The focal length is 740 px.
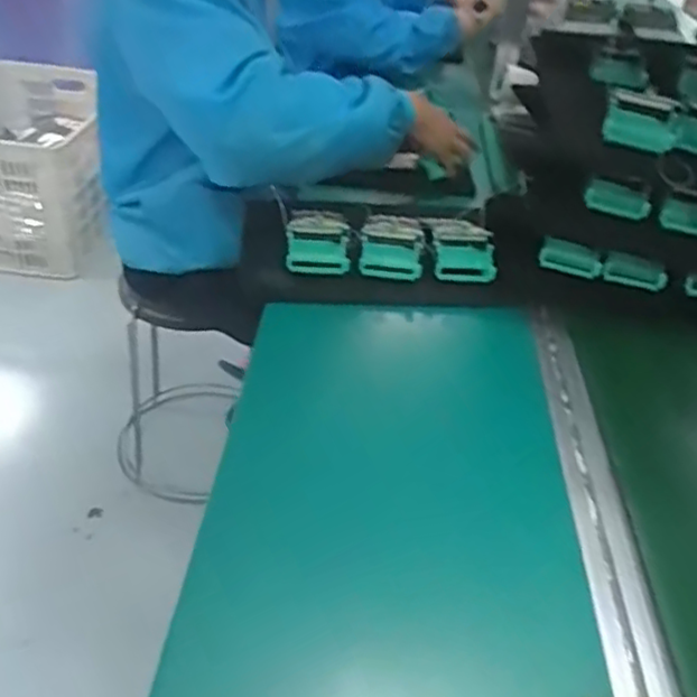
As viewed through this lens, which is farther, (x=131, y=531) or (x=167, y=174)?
(x=131, y=531)

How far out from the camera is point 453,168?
1157 millimetres

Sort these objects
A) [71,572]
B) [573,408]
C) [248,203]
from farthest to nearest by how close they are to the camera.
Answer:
[71,572] > [248,203] > [573,408]

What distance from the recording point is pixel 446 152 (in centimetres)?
112.9

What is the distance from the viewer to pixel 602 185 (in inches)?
32.99

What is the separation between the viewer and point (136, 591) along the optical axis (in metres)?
1.51

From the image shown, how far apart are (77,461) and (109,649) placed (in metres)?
0.38

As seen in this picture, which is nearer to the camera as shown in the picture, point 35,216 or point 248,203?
point 248,203

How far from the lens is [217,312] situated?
1.27 metres

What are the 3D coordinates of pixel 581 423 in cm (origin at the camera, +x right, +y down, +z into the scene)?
(23.2, 7.4, 73.9)

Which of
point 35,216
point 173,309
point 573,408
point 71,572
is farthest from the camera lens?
point 35,216

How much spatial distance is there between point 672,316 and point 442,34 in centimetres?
106.7

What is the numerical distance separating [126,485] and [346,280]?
912mm

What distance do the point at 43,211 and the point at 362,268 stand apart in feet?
5.68

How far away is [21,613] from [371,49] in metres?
1.41

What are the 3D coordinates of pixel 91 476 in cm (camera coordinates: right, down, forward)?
(-54.0, 26.9, 155.3)

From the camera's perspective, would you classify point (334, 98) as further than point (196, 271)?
No

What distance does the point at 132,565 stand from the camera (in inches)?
60.07

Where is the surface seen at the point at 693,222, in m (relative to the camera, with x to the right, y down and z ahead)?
(0.398, -0.145, 0.854)

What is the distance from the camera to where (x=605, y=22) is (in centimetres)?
118.7

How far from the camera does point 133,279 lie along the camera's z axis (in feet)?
4.34

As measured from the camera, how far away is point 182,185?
1160 mm

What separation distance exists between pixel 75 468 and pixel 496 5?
4.510ft
